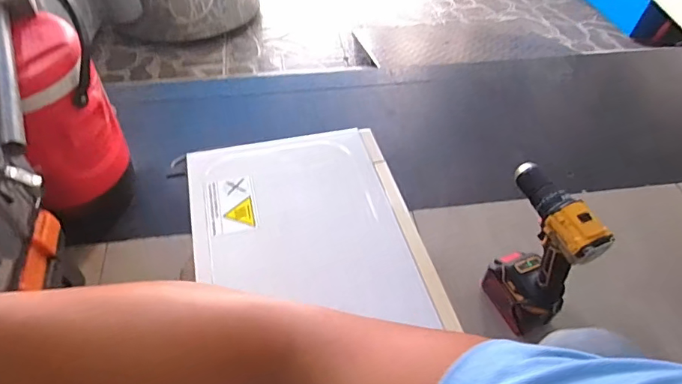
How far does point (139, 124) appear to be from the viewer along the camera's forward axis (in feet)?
3.63

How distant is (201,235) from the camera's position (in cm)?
58.1

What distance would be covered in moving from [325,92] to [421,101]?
0.905 feet

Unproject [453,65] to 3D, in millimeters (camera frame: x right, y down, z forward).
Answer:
(318, -356, 1280)

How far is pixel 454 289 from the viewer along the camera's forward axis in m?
0.86

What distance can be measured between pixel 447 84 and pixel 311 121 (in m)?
0.41

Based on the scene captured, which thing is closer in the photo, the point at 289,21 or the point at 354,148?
the point at 354,148

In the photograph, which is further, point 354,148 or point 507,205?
point 507,205

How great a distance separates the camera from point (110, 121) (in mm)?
839

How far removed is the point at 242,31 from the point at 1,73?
1.18 metres

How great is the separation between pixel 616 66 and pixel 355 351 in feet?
4.89

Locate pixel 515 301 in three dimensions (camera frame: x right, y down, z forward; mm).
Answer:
(291, 181, 754)

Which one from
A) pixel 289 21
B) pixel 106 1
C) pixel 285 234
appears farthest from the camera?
pixel 289 21

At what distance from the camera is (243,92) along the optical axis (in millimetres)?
1161

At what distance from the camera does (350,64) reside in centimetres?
152.2

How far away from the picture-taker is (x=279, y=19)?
5.912 ft

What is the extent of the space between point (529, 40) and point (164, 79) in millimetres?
1219

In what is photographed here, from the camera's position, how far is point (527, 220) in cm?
86.4

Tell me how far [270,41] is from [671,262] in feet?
4.46

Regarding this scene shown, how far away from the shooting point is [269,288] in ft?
1.81

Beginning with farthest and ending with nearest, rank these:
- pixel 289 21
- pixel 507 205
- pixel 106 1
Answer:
pixel 289 21
pixel 106 1
pixel 507 205

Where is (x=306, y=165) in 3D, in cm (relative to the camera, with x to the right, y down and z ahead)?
(-5.2, -4.0, 68.0)

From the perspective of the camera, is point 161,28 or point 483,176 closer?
point 483,176
